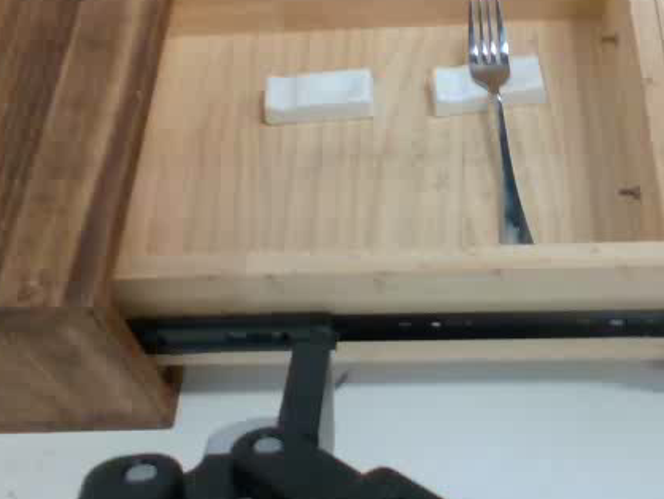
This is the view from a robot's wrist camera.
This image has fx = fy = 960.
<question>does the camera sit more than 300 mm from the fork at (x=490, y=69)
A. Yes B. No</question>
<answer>A. Yes</answer>
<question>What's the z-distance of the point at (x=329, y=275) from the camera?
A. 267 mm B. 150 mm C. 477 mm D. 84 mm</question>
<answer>C. 477 mm</answer>
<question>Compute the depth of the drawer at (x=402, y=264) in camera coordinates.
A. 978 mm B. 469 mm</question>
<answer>B. 469 mm</answer>
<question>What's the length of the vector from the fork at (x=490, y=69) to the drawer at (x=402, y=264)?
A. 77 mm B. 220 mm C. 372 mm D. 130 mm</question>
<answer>B. 220 mm</answer>
